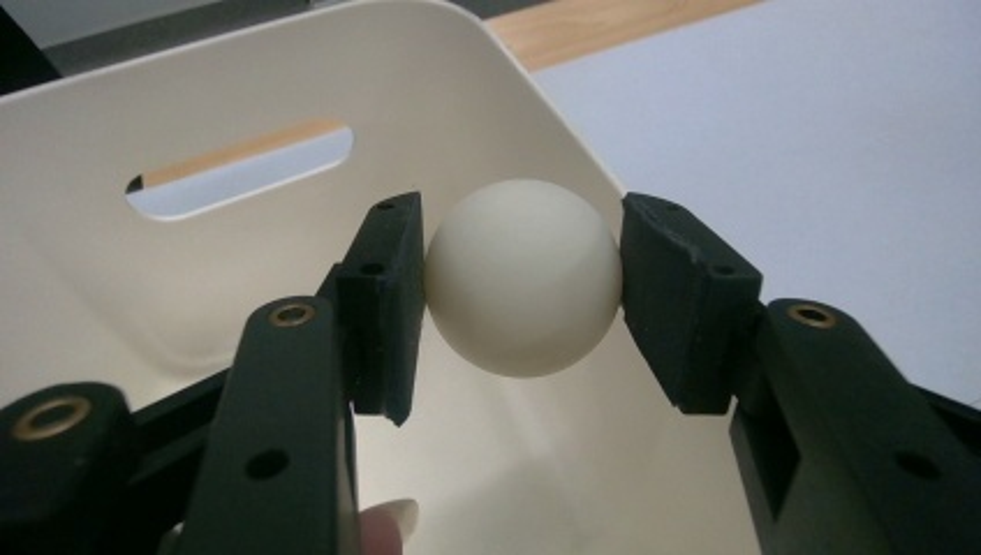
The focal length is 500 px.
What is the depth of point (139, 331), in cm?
22.1
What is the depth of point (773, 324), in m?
0.07
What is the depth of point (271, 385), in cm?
6.3
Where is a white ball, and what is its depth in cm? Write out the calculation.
Position in the image: (521, 260)
Opposite edges: (524, 181), (524, 375)
Apparent size = 375 - 181 = 194 px
Physical size ≈ 4.5 cm
Distance from the camera = focal length * physical size / apparent size = 500 * 4.5 / 194 = 11.6 cm
